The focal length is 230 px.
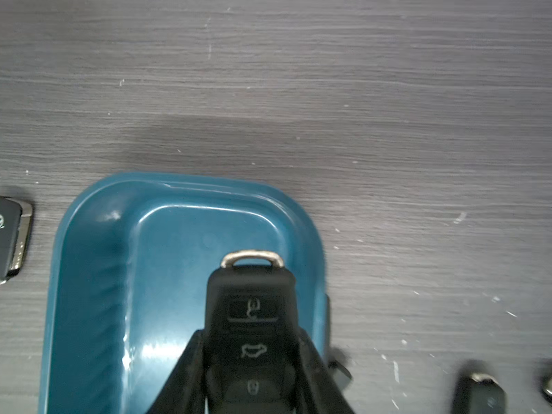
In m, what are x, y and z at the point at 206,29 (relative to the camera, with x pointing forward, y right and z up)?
(0.201, -0.062, 0.147)

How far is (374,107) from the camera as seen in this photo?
21.0cm

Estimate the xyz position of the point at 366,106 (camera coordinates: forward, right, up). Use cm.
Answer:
(21.0, 7.8, 8.2)

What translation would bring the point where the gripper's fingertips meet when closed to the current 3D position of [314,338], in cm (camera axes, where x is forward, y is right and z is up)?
(4.1, 2.9, -2.0)

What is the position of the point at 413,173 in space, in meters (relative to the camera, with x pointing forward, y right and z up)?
(0.211, 0.118, 0.027)

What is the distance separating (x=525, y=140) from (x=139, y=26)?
349 millimetres

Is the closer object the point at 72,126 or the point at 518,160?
the point at 72,126

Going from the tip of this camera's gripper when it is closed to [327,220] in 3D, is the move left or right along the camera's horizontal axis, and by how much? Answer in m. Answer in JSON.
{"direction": "right", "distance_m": 0.051}

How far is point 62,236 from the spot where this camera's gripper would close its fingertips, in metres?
0.122

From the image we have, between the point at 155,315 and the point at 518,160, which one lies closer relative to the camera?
the point at 155,315

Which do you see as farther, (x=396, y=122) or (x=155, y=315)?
(x=396, y=122)

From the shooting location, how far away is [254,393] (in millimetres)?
73

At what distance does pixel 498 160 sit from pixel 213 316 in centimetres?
26.3

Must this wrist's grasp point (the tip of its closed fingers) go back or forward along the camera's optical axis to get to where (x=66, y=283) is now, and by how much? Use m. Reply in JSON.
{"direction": "forward", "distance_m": 0.031}

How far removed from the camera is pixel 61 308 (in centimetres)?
12.3

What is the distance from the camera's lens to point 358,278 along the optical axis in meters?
0.207

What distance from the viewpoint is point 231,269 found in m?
0.083

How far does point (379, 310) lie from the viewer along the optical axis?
0.208m

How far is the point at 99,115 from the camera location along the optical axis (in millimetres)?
195

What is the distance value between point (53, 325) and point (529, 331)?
35.5 centimetres

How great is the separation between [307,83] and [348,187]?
0.304 ft

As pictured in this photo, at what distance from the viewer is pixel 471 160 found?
8.44 inches

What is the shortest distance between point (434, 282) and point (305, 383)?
191 millimetres

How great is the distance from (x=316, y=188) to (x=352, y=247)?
0.057m

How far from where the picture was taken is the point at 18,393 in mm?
189
